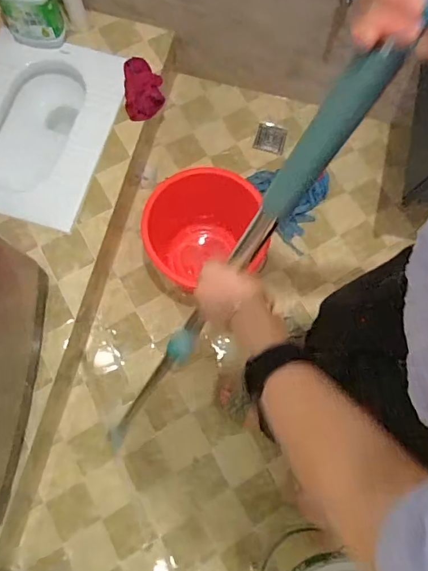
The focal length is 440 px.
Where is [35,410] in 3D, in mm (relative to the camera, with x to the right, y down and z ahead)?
(-421, 290, 1051)

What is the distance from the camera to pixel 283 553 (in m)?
1.005

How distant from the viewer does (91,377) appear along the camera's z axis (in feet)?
3.854

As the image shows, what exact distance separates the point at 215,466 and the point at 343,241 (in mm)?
713

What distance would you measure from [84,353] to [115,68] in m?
0.814

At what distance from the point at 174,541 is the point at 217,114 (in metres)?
1.197

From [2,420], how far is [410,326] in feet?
3.240

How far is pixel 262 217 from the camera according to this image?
429mm

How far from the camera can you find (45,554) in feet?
3.562

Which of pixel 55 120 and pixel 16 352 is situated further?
pixel 55 120

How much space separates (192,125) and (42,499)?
1109 mm

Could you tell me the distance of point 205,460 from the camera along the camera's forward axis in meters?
1.158

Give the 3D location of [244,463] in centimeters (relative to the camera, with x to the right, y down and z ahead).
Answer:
(7.8, 44.9, 115.7)

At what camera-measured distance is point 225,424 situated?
3.832 feet

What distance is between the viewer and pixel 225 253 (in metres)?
1.308

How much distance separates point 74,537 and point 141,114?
107.7cm

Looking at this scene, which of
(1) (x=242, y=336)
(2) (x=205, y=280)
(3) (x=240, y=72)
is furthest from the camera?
(3) (x=240, y=72)

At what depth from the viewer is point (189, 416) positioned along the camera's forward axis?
1.164 metres

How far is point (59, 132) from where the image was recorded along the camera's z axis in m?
1.337

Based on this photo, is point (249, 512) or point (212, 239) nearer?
point (249, 512)

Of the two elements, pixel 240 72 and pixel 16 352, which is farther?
pixel 240 72

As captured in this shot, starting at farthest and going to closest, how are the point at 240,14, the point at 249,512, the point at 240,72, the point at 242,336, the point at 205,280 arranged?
the point at 240,72, the point at 249,512, the point at 240,14, the point at 205,280, the point at 242,336

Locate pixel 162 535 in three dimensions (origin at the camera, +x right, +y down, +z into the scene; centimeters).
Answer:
(-12.5, 59.7, 110.6)
